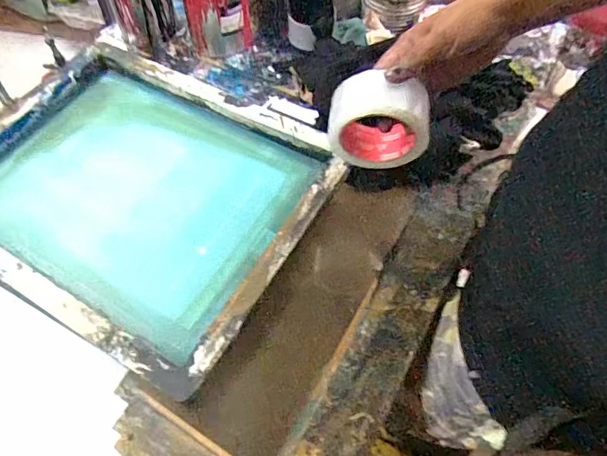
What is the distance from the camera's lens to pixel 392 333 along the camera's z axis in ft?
1.783

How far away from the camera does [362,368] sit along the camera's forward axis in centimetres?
52.1

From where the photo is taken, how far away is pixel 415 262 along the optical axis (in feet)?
1.958

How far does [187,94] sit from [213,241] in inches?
10.66

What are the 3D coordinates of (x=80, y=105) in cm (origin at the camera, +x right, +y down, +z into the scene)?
(-36.9, -20.3, 71.6)

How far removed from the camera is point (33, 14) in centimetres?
226.3

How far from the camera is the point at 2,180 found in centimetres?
62.3

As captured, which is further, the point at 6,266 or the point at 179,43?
the point at 179,43

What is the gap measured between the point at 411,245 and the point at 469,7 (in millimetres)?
293

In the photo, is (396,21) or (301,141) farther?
(396,21)

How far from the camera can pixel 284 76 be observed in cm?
75.3

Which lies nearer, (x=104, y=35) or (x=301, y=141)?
(x=301, y=141)

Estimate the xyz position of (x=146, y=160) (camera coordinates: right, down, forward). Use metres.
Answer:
(-0.239, -0.102, 0.666)

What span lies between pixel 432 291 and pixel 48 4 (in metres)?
2.188

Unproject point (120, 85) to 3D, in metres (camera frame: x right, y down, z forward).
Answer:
(-0.313, -0.243, 0.743)

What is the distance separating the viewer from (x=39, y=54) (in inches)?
80.89

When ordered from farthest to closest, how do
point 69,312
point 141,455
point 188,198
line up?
point 188,198, point 69,312, point 141,455

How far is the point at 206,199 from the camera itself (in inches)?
25.40

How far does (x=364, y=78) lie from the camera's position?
46.1 cm

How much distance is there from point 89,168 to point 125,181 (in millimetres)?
54

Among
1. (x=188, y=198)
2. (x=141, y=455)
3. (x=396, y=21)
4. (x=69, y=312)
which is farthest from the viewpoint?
(x=396, y=21)

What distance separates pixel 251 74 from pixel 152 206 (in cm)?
30.2

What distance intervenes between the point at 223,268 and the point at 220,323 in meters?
0.095
